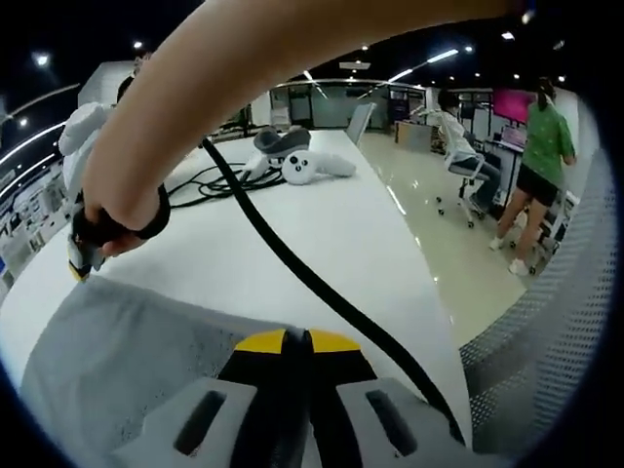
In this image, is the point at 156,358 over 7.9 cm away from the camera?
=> Yep.
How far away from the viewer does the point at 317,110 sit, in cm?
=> 524.2 cm.
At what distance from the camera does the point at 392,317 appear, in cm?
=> 13.1 cm.
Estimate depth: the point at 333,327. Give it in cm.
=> 13.0 cm.
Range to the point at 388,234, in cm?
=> 21.8 cm.
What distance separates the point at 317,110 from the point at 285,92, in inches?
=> 44.5 in.
